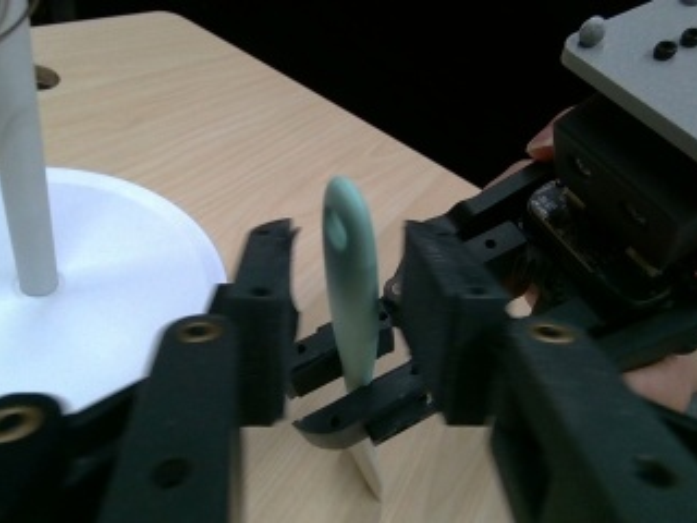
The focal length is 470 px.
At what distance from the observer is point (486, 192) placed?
0.565 ft

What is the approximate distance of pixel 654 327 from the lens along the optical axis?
0.137 m

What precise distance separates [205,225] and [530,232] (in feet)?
0.786

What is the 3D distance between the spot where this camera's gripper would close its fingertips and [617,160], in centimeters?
8.0

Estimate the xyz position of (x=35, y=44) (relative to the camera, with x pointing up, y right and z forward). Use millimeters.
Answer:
(211, -305, 438)

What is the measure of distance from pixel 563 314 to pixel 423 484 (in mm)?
150

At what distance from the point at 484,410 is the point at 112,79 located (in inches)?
18.60

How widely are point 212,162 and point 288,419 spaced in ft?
0.769

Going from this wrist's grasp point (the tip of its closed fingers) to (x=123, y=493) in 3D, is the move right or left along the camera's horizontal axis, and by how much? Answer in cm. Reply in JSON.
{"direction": "left", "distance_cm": 2.5}

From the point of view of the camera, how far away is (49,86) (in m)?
0.397

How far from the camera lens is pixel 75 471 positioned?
0.062 meters

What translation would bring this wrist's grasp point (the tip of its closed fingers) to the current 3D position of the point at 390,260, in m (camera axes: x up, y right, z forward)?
(0.003, 0.030, 0.267)

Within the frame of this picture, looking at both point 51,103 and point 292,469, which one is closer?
point 292,469

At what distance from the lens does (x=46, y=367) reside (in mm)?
219

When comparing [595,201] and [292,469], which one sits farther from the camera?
[292,469]

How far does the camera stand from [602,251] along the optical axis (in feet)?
0.485

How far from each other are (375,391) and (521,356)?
2.84 inches

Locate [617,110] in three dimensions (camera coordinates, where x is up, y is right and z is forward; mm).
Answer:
(42, 75, 137)

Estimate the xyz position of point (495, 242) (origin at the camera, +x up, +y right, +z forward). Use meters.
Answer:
(0.006, 0.050, 0.165)

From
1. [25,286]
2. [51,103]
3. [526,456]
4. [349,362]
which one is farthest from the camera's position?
[51,103]

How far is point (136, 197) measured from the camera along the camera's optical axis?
0.319 m

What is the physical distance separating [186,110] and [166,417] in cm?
43.6

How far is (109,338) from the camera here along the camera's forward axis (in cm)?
24.1

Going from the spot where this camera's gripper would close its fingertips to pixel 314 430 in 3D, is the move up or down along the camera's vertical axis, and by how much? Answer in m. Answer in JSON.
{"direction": "down", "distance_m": 0.046}

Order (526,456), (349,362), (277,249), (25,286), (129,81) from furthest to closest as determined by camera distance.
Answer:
(129,81)
(25,286)
(349,362)
(277,249)
(526,456)

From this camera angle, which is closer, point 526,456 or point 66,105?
point 526,456

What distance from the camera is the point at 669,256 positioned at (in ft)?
0.439
